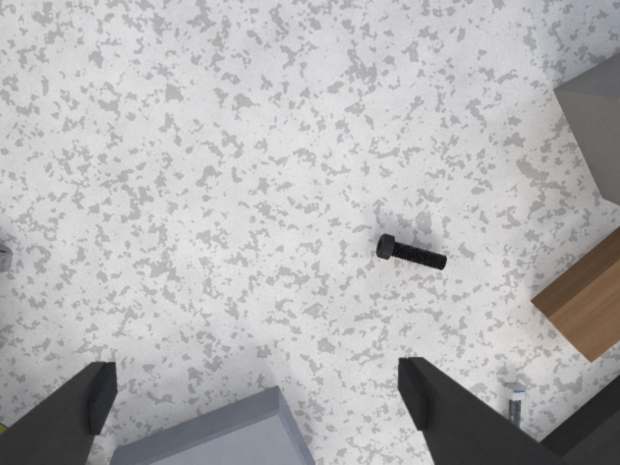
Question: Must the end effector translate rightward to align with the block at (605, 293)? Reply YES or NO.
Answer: YES

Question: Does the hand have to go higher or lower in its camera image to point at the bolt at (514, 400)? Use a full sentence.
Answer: Judging by the wrist camera, the tool tip reaches alignment with the bolt at (514, 400) by moving down.

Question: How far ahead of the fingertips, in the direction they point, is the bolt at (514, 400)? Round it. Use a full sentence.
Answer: Moving straight along its axis, the tool tip reaches the level of the bolt at (514, 400) after 9 cm.

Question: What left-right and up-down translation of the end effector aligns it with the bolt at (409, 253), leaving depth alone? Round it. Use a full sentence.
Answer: The alignment correction needed for the bolt at (409, 253) in the tool frame is 6 cm to the right and 1 cm up.

